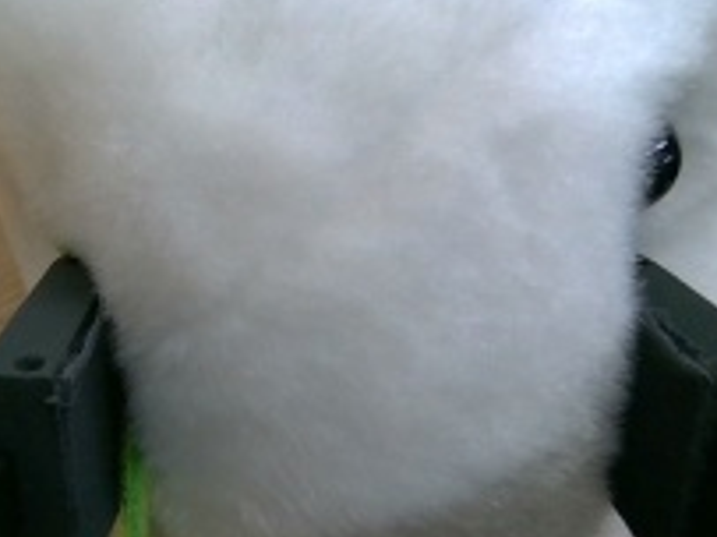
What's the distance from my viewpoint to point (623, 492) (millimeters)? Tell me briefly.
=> Around 85 mm.
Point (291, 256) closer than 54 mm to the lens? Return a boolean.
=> false
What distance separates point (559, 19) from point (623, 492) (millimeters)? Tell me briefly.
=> 50 mm
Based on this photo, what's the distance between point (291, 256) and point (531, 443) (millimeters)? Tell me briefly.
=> ~31 mm
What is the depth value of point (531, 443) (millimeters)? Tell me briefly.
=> Looks like 80 mm.
